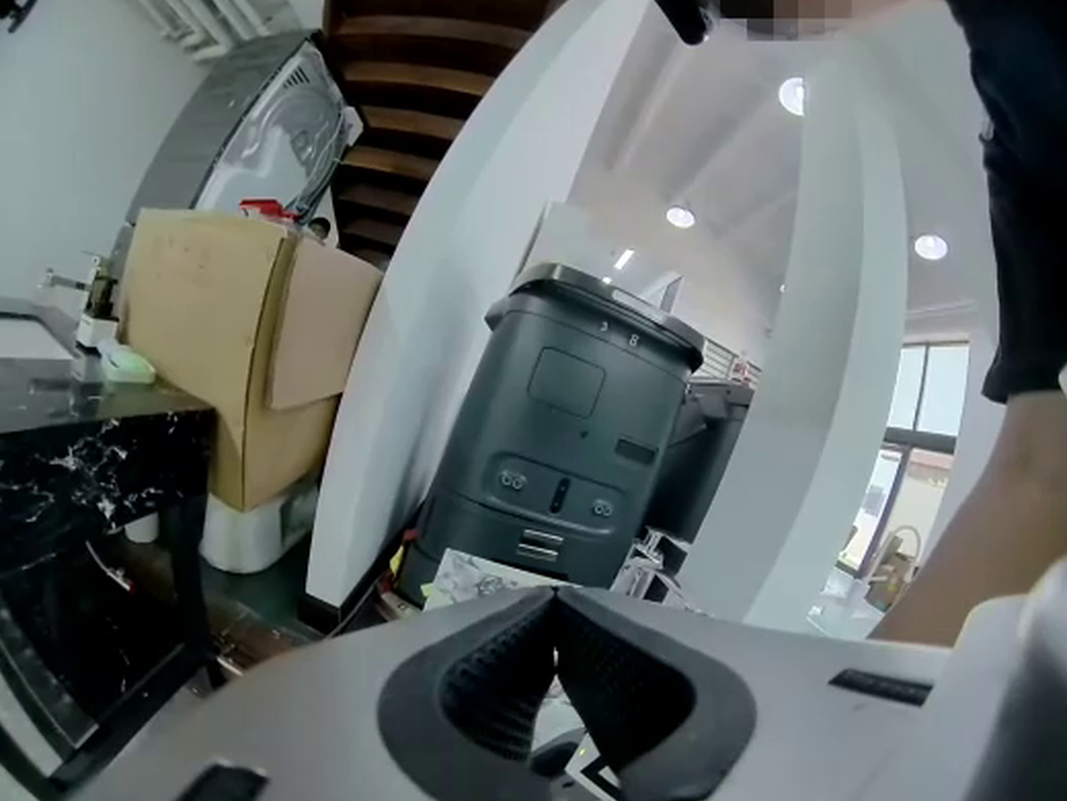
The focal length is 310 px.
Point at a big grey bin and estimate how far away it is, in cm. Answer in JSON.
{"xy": [571, 442], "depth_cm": 70.2}
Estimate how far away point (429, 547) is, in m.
0.72
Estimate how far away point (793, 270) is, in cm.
62.1
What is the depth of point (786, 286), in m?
0.64
